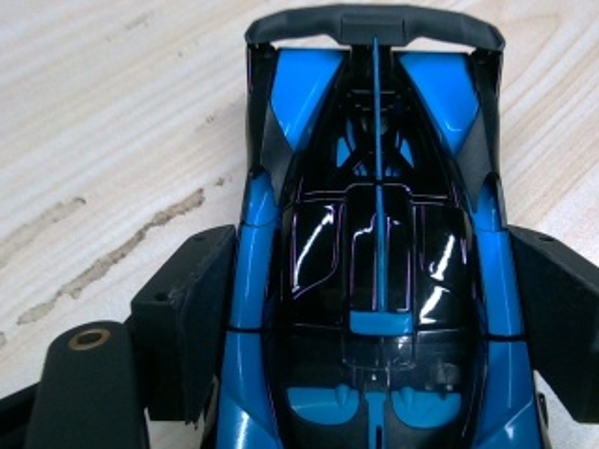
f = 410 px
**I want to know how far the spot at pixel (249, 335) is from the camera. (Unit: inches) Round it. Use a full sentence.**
Seen from the camera, the spot at pixel (249, 335) lies at a depth of 3in.

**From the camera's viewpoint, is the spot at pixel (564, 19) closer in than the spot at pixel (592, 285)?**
no

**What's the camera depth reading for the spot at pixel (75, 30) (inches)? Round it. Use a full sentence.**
The spot at pixel (75, 30) has a depth from the camera of 7in.

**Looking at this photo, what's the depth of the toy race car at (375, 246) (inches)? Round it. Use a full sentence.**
Looking through the camera, the toy race car at (375, 246) is about 3in away.

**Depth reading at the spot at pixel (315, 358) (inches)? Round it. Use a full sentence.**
As far as I can tell, the spot at pixel (315, 358) is 3in from the camera.

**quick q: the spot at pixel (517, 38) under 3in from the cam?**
no

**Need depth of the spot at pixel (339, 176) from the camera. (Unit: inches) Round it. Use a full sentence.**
The spot at pixel (339, 176) lies at roughly 3in from the camera.

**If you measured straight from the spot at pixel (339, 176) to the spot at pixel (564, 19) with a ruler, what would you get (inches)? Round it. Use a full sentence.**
The real-world distance between the spot at pixel (339, 176) and the spot at pixel (564, 19) is approximately 5in.

